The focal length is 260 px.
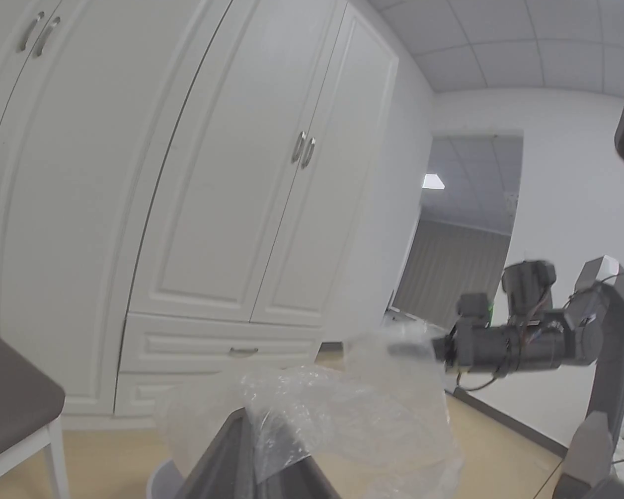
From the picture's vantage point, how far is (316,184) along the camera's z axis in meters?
0.905

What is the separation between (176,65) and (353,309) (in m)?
2.111

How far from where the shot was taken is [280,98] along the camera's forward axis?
74.1 cm

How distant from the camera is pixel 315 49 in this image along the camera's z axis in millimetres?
794

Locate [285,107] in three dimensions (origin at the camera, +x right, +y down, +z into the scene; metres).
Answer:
(-0.066, -0.444, 0.760)

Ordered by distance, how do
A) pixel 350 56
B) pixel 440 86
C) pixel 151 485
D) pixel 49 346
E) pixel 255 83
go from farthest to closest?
pixel 440 86, pixel 350 56, pixel 255 83, pixel 49 346, pixel 151 485

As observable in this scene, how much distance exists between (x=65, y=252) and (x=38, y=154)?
0.233 m

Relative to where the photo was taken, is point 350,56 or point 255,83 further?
point 350,56

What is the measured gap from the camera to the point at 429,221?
7.117 meters

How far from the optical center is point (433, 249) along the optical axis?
685.9 cm

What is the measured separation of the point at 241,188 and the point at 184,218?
0.188 meters

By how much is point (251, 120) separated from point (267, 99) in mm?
94

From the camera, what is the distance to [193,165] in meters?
0.600

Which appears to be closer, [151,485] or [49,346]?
[151,485]

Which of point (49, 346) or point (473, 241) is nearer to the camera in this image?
point (49, 346)

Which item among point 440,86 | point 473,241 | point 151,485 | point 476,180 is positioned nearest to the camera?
point 151,485

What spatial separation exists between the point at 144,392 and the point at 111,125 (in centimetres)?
74.8

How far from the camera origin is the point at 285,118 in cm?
76.8

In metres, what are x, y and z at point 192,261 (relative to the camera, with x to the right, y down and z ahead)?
(-0.320, 0.029, 0.645)

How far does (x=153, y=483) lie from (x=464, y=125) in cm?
326.2

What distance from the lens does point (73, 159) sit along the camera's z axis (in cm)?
39.8

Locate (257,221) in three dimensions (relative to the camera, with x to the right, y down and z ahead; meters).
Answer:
(-0.163, -0.086, 0.768)

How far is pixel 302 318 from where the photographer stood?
99.0 cm
